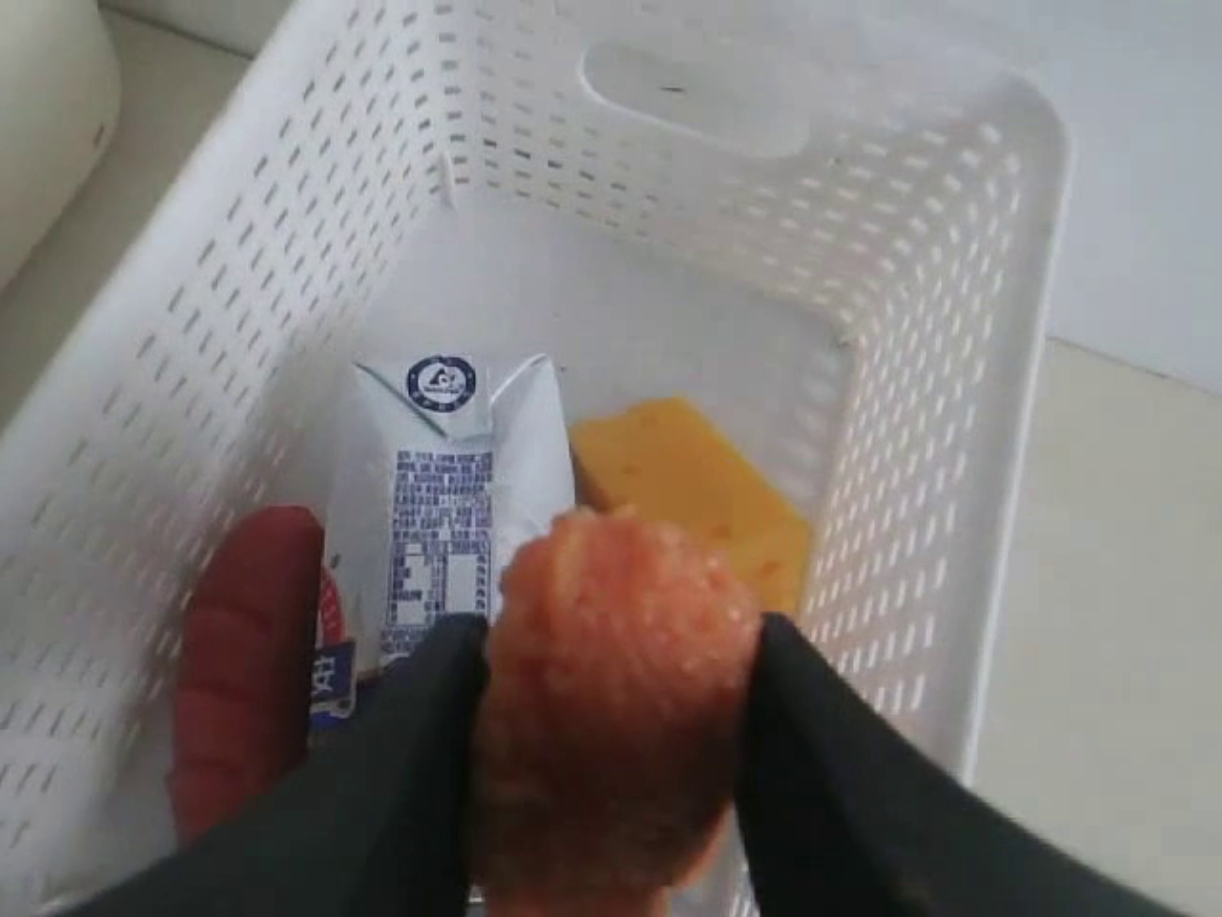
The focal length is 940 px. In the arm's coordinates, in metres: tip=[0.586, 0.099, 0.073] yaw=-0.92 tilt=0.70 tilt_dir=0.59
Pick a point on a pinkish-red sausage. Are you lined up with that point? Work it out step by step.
Pinkish-red sausage: at (611, 652)
Spot straight below the gripper: (619, 686)
Error right in the picture ~ -0.003 m
Error up in the picture ~ 0.001 m
Picture right, in the arm's axes = (cos(yaw), sin(yaw)) = (cos(-0.92), sin(-0.92)) = (0.606, -0.796)
Picture up, in the arm's axes = (-sin(yaw), cos(yaw)) = (0.796, 0.606)
Move = error right * picture right + error up * picture up = -0.003 * (0.606, -0.796) + 0.001 * (0.796, 0.606) = (-0.001, 0.003) m
Target = tip + move = (0.586, 0.099) + (-0.001, 0.003) = (0.585, 0.102) m
Distance to move = sqrt((-0.001)**2 + 0.003**2) = 0.003 m
Lined up (within 0.02 m)? 0.003 < 0.02, so yes
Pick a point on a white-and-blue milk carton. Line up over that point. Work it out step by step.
White-and-blue milk carton: at (442, 497)
Spot straight below the gripper: (619, 686)
Error right in the picture ~ -0.029 m
Error up in the picture ~ 0.037 m
Picture right, in the arm's axes = (cos(yaw), sin(yaw)) = (cos(-0.92), sin(-0.92)) = (0.606, -0.796)
Picture up, in the arm's axes = (-sin(yaw), cos(yaw)) = (0.796, 0.606)
Move = error right * picture right + error up * picture up = -0.029 * (0.606, -0.796) + 0.037 * (0.796, 0.606) = (0.012, 0.046) m
Target = tip + move = (0.586, 0.099) + (0.012, 0.046) = (0.598, 0.145) m
Distance to move = sqrt(0.012**2 + 0.046**2) = 0.048 m
Lined up before the move (within 0.02 m)? 0.048 >= 0.02, so no
